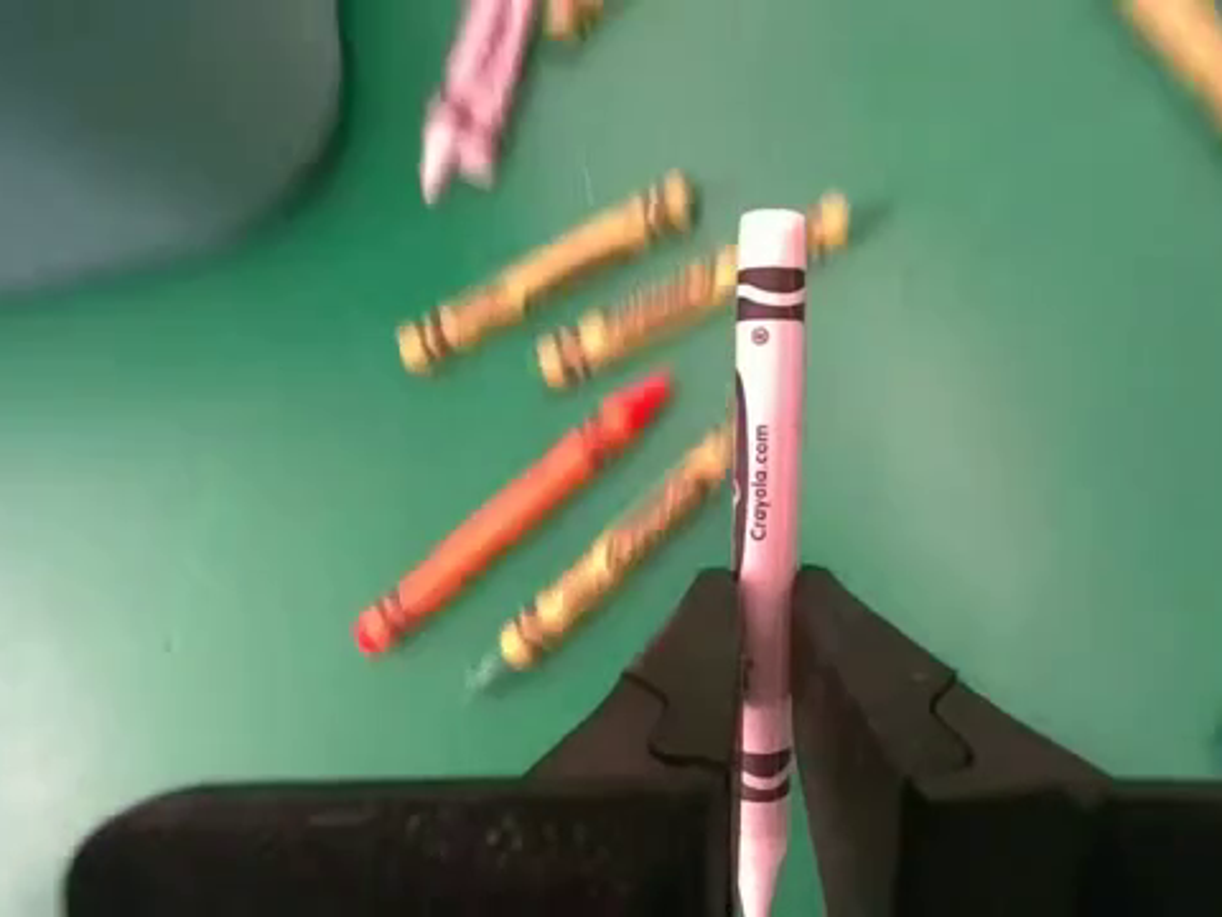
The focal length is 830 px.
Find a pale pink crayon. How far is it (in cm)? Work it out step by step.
Location: (467, 115)
Edges: (441, 91), (508, 108)
Span in the image = sqrt((508 - 441)^2 + (108 - 91)^2) = 69 px
Physical span ≈ 1.8 cm
Depth = focal length * physical span / span in the image = 830 * 1.8 / 69 = 21.7 cm
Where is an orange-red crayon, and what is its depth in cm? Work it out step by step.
Location: (609, 431)
Edges: (360, 644), (668, 378)
Span in the image = sqrt((668 - 360)^2 + (644 - 378)^2) = 407 px
Physical span ≈ 9.5 cm
Depth = focal length * physical span / span in the image = 830 * 9.5 / 407 = 19.4 cm
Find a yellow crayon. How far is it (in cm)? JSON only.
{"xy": [579, 347], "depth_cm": 19.3}
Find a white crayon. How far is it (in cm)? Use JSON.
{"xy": [772, 245], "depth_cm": 10.0}
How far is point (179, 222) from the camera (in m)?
0.192
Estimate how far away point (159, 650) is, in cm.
20.1
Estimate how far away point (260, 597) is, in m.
0.199
